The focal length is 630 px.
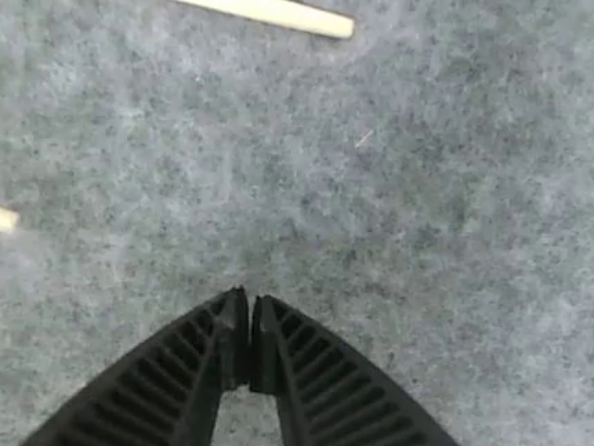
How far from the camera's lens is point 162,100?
12.6cm

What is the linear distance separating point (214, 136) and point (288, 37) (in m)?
0.03

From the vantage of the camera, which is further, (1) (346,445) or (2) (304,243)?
(2) (304,243)

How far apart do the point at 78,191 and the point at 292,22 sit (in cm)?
5.5

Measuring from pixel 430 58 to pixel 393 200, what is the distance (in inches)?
1.25

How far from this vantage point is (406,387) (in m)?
0.14

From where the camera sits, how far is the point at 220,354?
0.360 feet

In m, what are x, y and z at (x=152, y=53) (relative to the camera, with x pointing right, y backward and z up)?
(-0.029, -0.125, 0.034)

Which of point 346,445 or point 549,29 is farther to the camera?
point 549,29

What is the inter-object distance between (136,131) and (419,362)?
3.16 inches

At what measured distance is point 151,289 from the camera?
0.13 m

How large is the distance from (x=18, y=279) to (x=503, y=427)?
0.11 meters

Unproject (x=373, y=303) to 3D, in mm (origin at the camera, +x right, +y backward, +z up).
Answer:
(17, -140, -18)

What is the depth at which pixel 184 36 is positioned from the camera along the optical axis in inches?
4.94

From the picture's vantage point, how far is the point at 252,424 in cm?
13.5

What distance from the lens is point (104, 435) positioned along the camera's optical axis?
0.285 feet

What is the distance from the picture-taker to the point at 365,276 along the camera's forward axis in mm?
139

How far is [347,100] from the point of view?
0.13m

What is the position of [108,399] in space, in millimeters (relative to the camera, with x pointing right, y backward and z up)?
(-28, -92, -26)

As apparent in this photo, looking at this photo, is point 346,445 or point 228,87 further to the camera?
point 228,87
